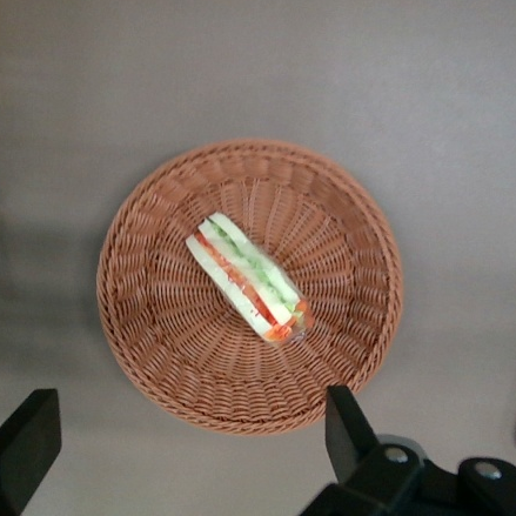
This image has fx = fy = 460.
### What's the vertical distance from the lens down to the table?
The camera is 480 millimetres above the table.

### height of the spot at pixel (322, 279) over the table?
Measured up from the table, the spot at pixel (322, 279) is at 17 millimetres.

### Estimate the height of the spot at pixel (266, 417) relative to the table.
Relative to the table, the height of the spot at pixel (266, 417) is 51 millimetres.

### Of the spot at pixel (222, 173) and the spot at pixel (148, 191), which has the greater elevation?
Of the spot at pixel (222, 173) and the spot at pixel (148, 191), the spot at pixel (148, 191) is higher.

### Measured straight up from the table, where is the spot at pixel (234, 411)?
Measured up from the table, the spot at pixel (234, 411) is at 46 millimetres.

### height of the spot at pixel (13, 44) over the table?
Measured up from the table, the spot at pixel (13, 44) is at 0 millimetres.

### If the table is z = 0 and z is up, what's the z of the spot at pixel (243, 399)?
Relative to the table, the height of the spot at pixel (243, 399) is 35 millimetres.

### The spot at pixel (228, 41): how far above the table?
The spot at pixel (228, 41) is 0 millimetres above the table.

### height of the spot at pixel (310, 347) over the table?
The spot at pixel (310, 347) is 19 millimetres above the table.

